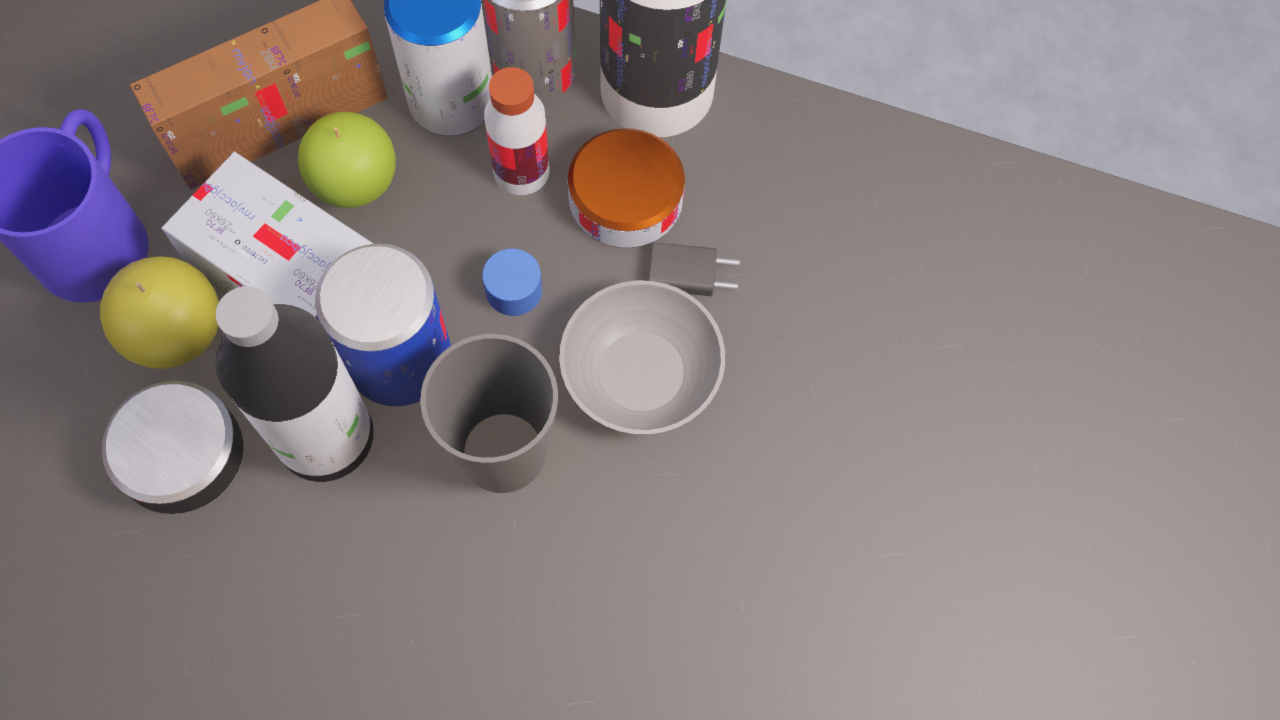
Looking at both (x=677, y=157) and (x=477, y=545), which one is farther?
(x=677, y=157)

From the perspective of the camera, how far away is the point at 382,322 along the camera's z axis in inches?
30.86

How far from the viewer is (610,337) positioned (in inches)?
35.29

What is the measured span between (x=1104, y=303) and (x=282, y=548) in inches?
23.83

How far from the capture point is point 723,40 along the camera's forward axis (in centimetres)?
200.3

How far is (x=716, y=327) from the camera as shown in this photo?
87.2cm

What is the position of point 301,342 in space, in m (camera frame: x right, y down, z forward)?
(-0.191, -0.010, 0.714)

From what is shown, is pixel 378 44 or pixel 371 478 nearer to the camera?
pixel 371 478

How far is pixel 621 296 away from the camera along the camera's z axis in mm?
888

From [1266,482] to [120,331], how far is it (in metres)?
0.783

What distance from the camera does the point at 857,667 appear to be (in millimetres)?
821

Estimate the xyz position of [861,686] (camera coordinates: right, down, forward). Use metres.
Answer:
(0.143, 0.211, 0.816)

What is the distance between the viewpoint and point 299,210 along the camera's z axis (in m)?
0.860

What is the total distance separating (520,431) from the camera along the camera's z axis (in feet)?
2.857

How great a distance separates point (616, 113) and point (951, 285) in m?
0.281

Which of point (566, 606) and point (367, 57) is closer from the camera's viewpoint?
point (566, 606)

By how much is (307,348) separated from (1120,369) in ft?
1.848

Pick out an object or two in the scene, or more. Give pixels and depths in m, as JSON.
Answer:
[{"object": "bowl", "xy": [642, 357], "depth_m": 0.894}, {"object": "cup", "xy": [492, 409], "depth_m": 0.866}]
